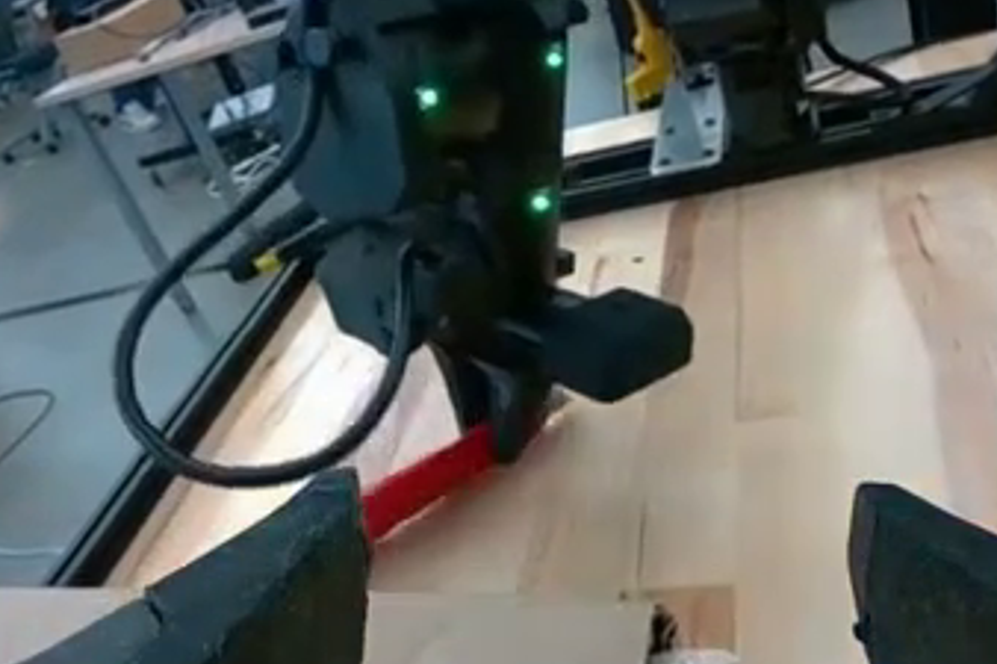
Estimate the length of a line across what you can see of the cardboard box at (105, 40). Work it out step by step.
Physical span ≈ 36.9 cm
Edge pixels: (63, 60), (181, 5)
Apparent span = √((181 - 63)² + (60 - 5)²) = 130 px
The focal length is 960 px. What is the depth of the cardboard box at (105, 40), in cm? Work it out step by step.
Distance from the camera = focal length · physical span / apparent span = 960 · 36.9 / 130 = 272.5 cm
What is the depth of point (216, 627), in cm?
6.9
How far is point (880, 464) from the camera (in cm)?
40.7
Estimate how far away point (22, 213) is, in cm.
437.8
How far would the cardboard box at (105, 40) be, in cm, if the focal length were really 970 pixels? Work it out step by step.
Distance from the camera = focal length · physical span / apparent span = 970 · 36.9 / 130 = 275.3 cm
